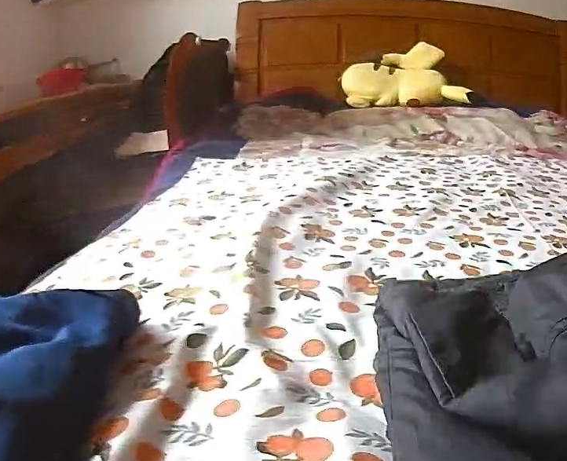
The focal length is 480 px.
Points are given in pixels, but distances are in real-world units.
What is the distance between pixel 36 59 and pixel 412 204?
1917 millimetres

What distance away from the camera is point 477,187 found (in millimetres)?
898

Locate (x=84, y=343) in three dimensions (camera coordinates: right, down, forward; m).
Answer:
(-0.156, 0.078, 0.345)

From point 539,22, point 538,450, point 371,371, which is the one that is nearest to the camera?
point 538,450

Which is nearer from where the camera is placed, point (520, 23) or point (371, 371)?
point (371, 371)

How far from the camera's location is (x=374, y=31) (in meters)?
1.922

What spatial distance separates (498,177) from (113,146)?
4.532ft

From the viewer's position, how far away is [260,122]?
1662 mm

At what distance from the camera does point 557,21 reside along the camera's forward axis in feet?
5.990

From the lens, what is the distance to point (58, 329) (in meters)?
0.361

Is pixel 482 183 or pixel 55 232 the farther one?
pixel 55 232

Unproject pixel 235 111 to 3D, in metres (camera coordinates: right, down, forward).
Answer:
(-0.184, -0.439, 1.729)

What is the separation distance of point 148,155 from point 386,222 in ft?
3.673

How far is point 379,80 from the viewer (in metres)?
1.774

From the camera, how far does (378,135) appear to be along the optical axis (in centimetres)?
153.7

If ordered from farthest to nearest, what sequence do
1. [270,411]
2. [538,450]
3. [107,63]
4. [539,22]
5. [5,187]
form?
[107,63] → [539,22] → [5,187] → [270,411] → [538,450]

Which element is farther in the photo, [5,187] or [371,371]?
[5,187]

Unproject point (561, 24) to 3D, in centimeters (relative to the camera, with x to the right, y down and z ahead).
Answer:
(118.2, -103.3, 182.4)

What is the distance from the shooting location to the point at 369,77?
1782 millimetres

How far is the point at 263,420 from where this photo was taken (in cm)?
30.5

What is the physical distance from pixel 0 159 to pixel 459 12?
180.1 centimetres

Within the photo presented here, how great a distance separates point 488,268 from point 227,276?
30.6 centimetres

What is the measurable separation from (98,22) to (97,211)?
133.3 centimetres
